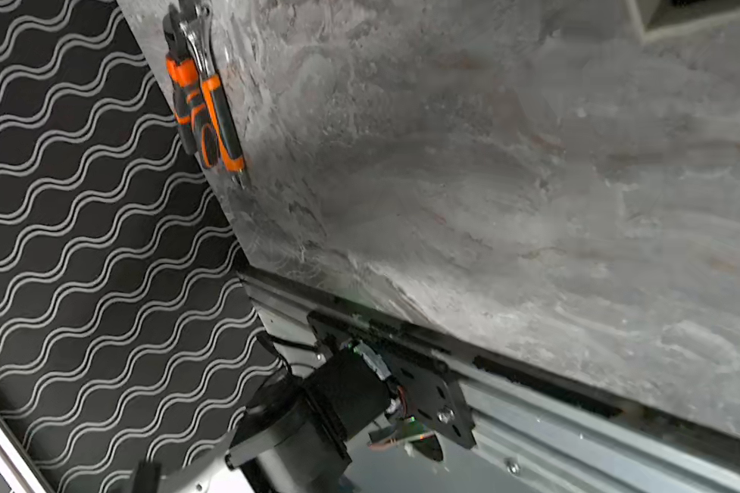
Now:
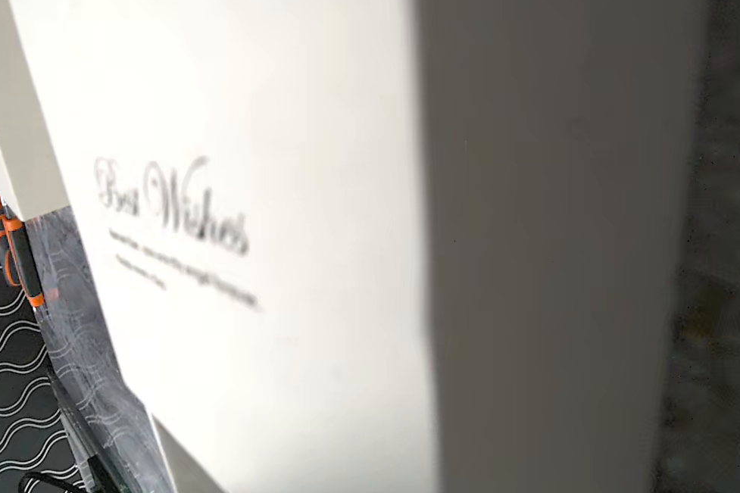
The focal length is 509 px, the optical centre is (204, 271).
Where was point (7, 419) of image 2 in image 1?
[210, 322]
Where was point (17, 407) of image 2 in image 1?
[219, 308]
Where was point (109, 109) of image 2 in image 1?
out of view
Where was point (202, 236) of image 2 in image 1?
out of view
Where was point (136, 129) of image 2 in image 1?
out of view
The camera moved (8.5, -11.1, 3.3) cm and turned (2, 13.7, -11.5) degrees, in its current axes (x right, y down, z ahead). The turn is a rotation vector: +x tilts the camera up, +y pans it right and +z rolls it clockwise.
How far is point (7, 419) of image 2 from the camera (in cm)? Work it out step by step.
Same point in image 1: (210, 322)
Lens distortion: small, but non-square pixels can throw off triangulation
Depth ≈ 69.1 cm
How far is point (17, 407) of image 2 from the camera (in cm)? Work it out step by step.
Same point in image 1: (219, 308)
Lens distortion: small, but non-square pixels can throw off triangulation
Depth ≈ 69.6 cm
